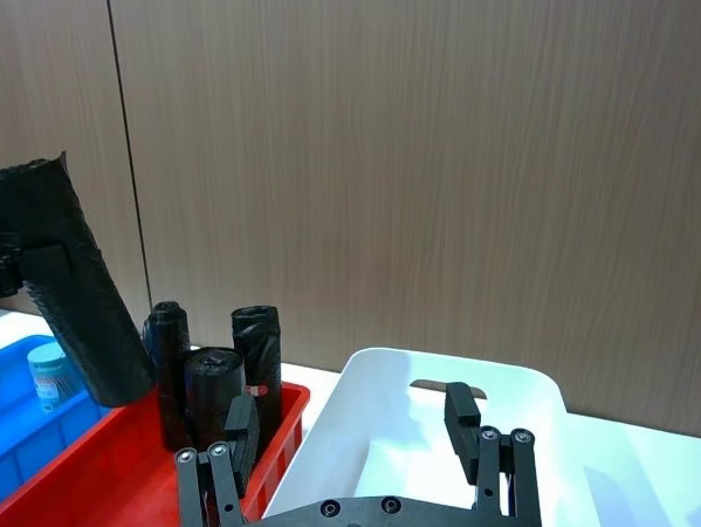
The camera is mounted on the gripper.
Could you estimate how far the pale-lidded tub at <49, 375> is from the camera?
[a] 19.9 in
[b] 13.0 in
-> a
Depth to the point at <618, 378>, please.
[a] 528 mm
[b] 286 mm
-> a
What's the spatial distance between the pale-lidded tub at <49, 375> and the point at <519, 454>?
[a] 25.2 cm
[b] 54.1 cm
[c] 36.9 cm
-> b
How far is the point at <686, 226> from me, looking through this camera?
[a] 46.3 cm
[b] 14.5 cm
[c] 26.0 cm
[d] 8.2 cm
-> a
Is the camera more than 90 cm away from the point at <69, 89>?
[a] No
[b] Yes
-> a
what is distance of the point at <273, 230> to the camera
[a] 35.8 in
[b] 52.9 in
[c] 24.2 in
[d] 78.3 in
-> c
